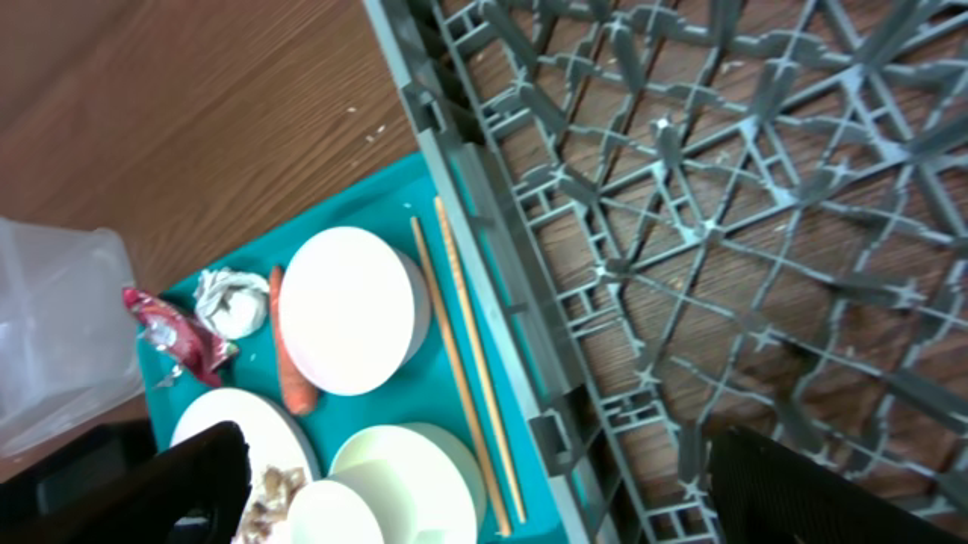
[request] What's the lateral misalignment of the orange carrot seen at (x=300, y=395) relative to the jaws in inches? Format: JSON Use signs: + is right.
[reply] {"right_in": -5.8}
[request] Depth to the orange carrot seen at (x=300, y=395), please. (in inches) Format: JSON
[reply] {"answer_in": 15.6}
